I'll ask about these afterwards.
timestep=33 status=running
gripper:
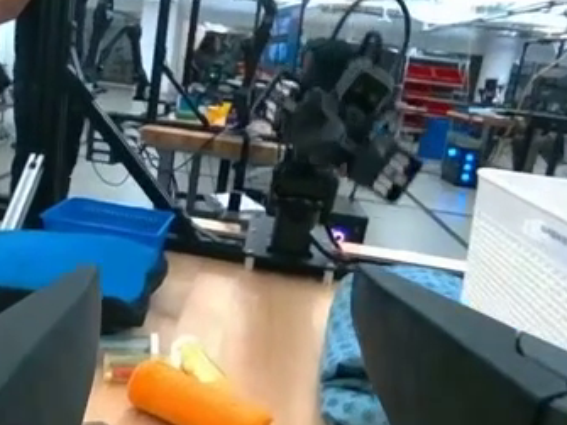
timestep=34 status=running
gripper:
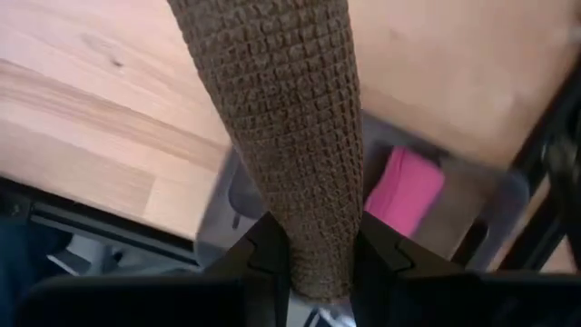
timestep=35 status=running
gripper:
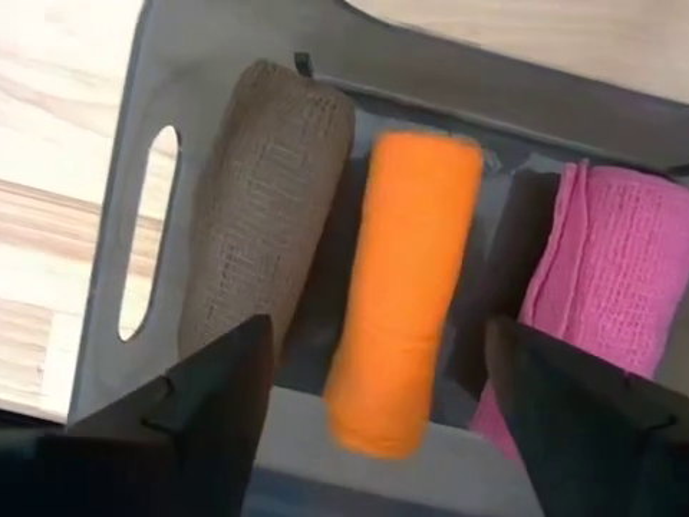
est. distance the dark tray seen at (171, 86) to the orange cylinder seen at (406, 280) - 12.2cm
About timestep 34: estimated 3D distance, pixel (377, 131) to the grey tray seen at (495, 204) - 14.4cm
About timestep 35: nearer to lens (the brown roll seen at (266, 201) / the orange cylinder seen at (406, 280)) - the orange cylinder
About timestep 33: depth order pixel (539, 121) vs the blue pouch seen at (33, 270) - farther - pixel (539, 121)
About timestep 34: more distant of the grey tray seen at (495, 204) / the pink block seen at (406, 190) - the grey tray
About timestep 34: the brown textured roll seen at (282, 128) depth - 6.9cm
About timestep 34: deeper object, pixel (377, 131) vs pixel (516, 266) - pixel (516, 266)
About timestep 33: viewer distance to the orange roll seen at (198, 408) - 38.6cm
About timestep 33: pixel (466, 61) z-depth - 559.6cm
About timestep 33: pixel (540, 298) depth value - 28.2cm
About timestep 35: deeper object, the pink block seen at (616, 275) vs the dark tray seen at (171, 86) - the dark tray
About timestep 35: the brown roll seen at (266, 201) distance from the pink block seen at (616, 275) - 10.5cm
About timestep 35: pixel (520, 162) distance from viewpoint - 17.8cm
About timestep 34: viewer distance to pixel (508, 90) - 25.8cm
